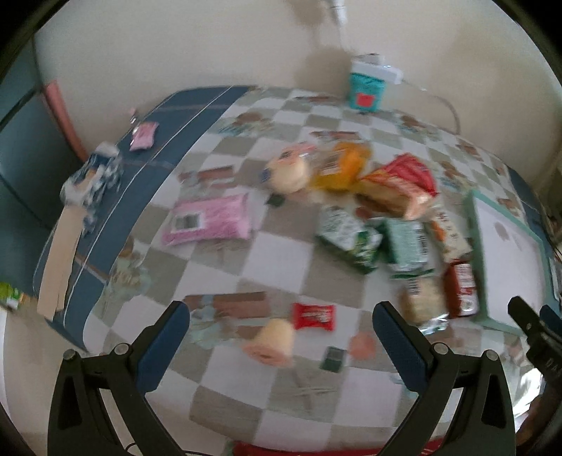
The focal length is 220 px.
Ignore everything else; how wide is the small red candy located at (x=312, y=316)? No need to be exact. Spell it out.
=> twenty-three millimetres
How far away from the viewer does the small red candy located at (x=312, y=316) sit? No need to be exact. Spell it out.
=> one hundred ninety-two millimetres
